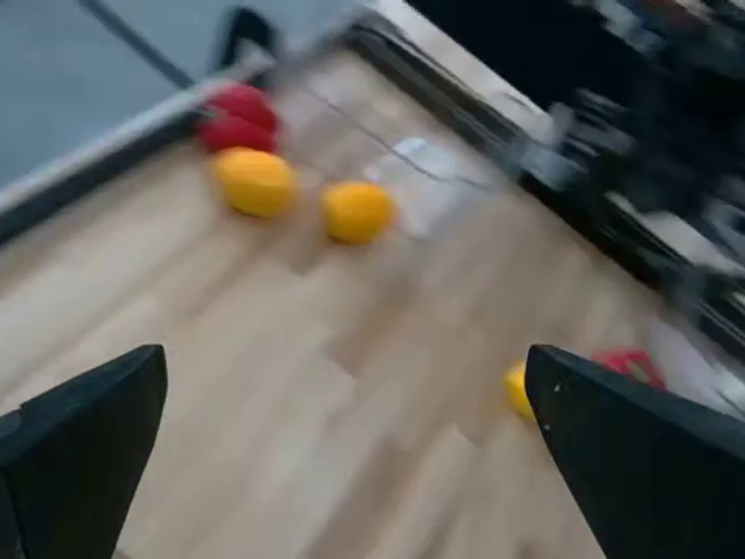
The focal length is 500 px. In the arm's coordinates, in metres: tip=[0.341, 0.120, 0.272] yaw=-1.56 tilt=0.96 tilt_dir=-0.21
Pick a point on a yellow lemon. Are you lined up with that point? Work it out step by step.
Yellow lemon: pixel (252, 171)
Spot straight below the gripper: (195, 532)
Gap right in the image ≈ 0.009 m
Gap up in the image ≈ 0.283 m
Image right, in the arm's axes = (cos(yaw), sin(yaw)) = (cos(-1.56), sin(-1.56)) = (0.011, -1.000)
Image up, in the arm's axes = (-sin(yaw), cos(yaw)) = (1.000, 0.011)
Move = gap right * image right + gap up * image up = 0.009 * (0.011, -1.000) + 0.283 * (1.000, 0.011) = (0.283, -0.006) m
Target = tip + move = (0.341, 0.120) + (0.283, -0.006) = (0.624, 0.114) m
Distance to move = sqrt(0.283^2 + (-0.006)^2) = 0.283 m
Lined up (within 0.02 m)? 0.283 >= 0.02, so no
